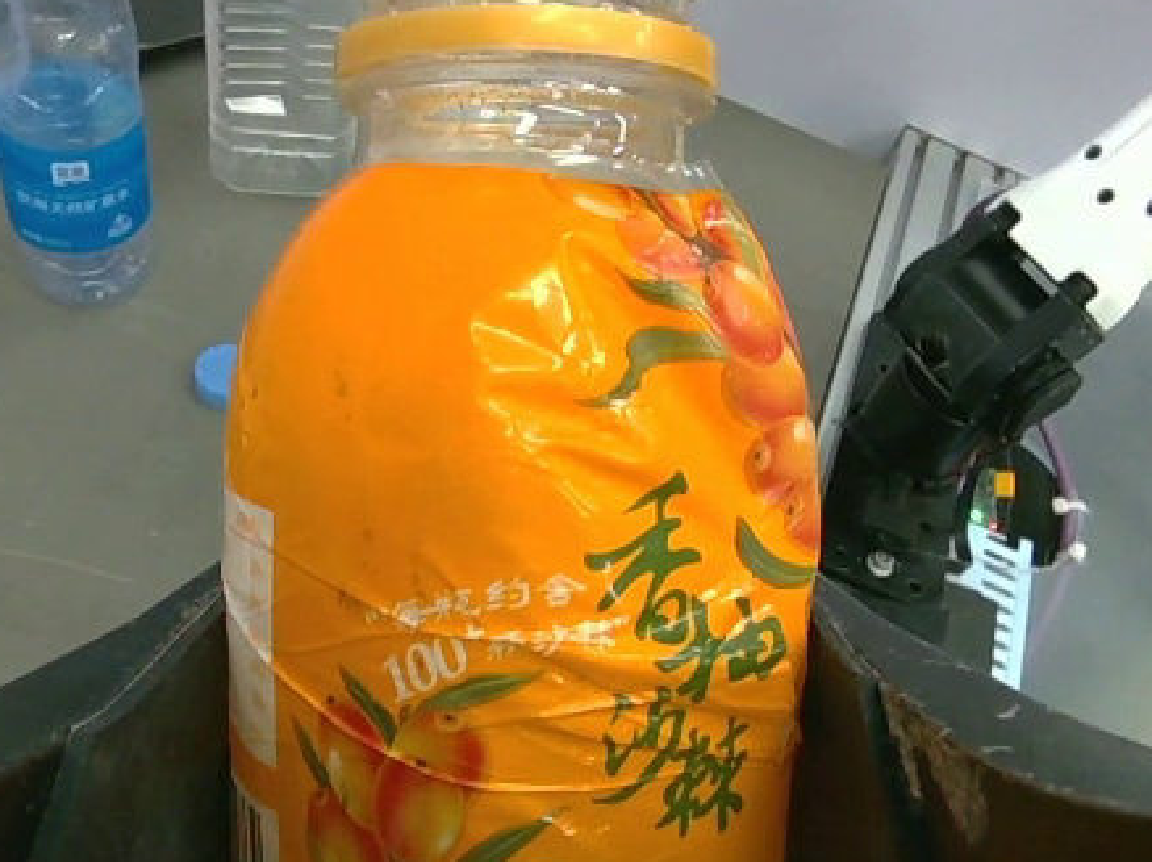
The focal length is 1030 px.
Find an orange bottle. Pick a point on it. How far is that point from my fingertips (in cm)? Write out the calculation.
Where the fingertips would meet: at (509, 565), depth ≈ 14.9 cm
Orange bottle: at (522, 442), depth ≈ 8.7 cm
Ahead = object depth - fingertip depth = 8.7 - 14.9 = -6.2 cm
Right of the fingertips ≈ 0.1 cm
Down from the fingertips ≈ -1.8 cm
Total distance = √(ahead² + right² + down²) = √((-6.2)² + 0.1² + (-1.8)²) = 6.5 cm
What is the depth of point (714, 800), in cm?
9.5
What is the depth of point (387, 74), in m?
0.101
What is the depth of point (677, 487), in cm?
9.2
